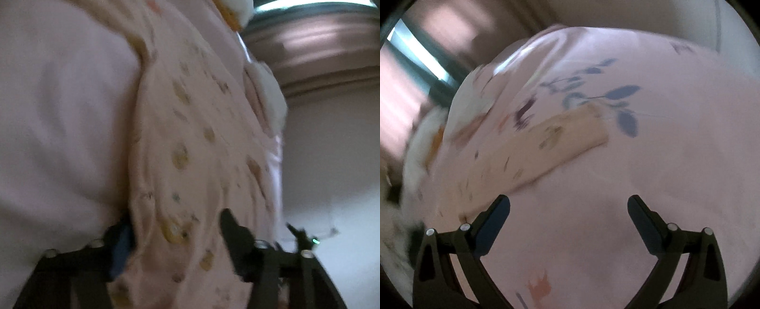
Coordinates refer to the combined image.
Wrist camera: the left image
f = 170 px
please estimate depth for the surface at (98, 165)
~12.0 centimetres
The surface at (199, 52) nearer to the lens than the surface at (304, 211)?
yes
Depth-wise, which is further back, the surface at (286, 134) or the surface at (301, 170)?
the surface at (286, 134)
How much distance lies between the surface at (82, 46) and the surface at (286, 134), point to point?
~160.0 centimetres
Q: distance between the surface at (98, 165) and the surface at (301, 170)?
~145.8 centimetres
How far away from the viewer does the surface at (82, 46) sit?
~11.8 centimetres
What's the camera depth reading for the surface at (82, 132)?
~11.4 centimetres
